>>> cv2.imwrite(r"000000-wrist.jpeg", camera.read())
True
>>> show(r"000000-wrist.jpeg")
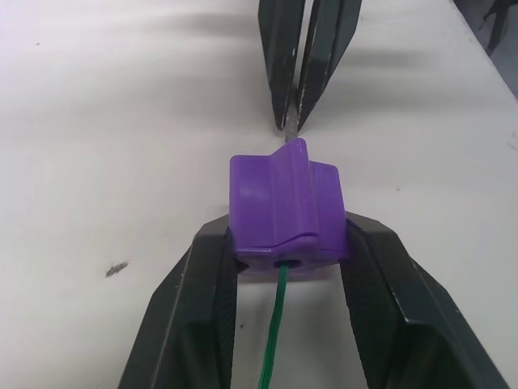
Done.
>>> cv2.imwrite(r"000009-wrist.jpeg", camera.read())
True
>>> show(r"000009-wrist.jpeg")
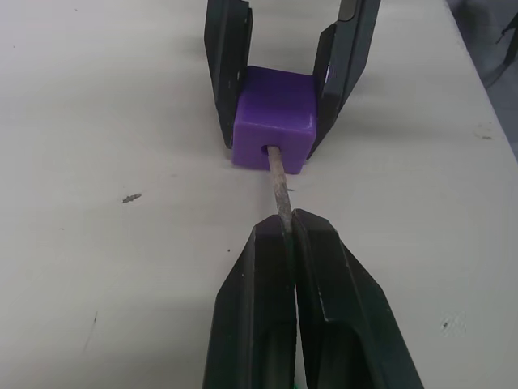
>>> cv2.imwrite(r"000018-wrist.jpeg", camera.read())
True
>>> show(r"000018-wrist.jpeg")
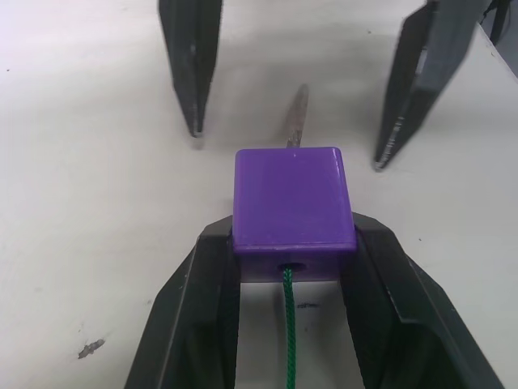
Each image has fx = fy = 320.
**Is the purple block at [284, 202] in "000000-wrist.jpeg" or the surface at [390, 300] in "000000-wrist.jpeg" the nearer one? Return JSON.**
{"estimate": "surface at [390, 300] in \"000000-wrist.jpeg\""}

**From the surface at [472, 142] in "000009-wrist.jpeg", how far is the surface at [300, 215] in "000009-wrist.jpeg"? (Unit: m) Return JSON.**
{"estimate_m": 0.11}

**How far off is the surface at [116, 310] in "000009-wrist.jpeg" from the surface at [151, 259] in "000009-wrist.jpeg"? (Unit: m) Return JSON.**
{"estimate_m": 0.02}

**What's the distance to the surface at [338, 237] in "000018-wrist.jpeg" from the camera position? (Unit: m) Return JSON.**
{"estimate_m": 0.07}

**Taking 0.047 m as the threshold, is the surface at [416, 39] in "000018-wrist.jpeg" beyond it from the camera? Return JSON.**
{"estimate": true}

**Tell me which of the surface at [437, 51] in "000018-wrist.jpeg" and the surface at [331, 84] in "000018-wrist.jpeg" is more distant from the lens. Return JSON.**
{"estimate": "surface at [331, 84] in \"000018-wrist.jpeg\""}

